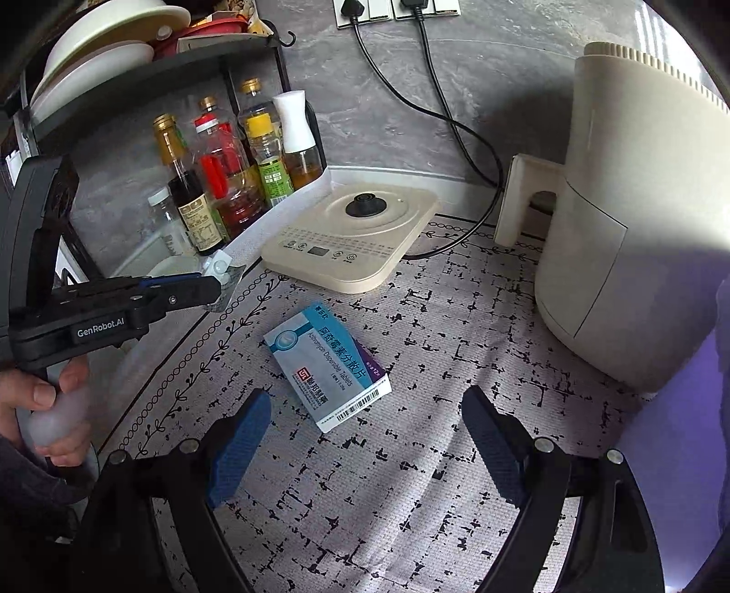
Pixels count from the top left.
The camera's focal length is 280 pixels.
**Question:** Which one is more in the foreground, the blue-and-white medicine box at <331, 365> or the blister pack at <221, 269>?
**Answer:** the blister pack

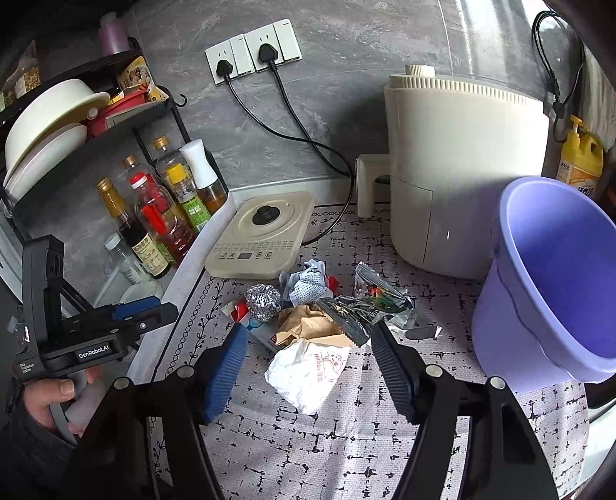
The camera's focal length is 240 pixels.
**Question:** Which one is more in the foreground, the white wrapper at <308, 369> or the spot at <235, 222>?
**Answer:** the white wrapper at <308, 369>

